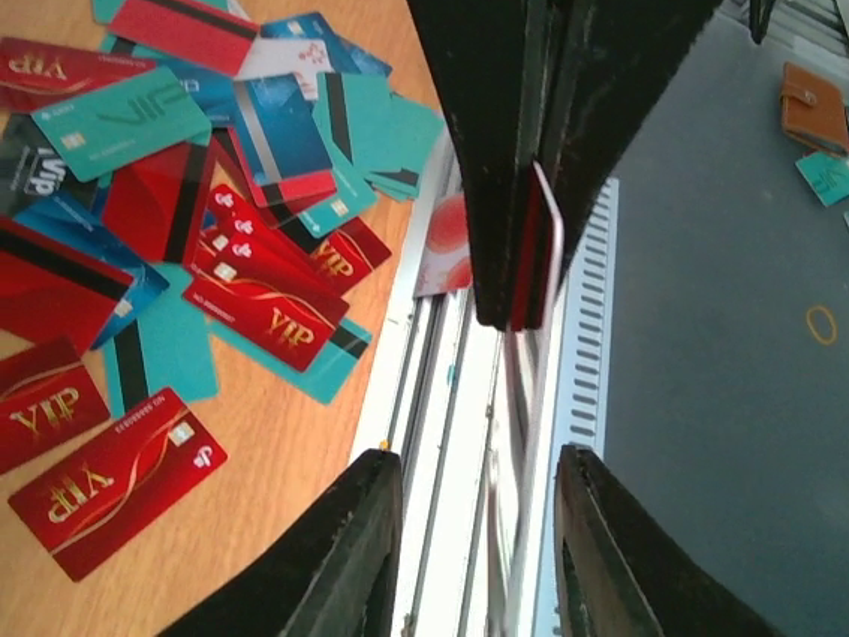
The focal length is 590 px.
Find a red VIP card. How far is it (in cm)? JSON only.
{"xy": [92, 502], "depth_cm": 29.1}
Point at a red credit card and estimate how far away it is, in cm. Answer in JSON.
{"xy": [160, 18], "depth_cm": 40.2}
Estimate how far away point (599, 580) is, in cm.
7.1
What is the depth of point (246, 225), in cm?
37.1
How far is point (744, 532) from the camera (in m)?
0.42
